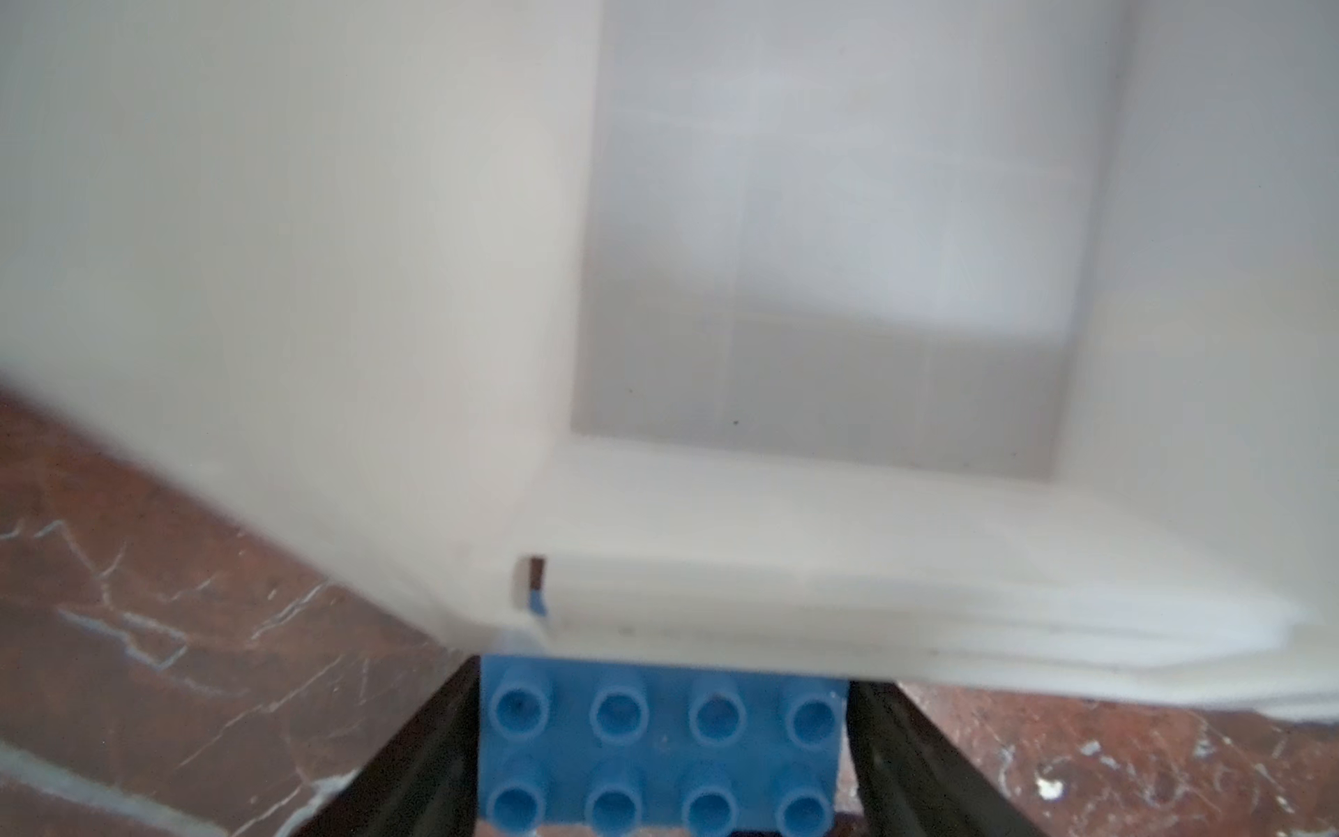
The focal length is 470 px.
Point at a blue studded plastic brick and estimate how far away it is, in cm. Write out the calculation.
Position in the image: (616, 748)
Endpoints: (480, 743), (836, 767)
Span in pixels = √((836 − 480)² + (767 − 743)²) = 357 px
Actual span ≈ 5.9 cm
Distance = focal length × actual span ÷ span in pixels = 470 × 5.9 ÷ 357 = 7.8 cm
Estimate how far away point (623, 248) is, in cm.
8.8
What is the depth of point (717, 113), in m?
0.09
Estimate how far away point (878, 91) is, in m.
0.09
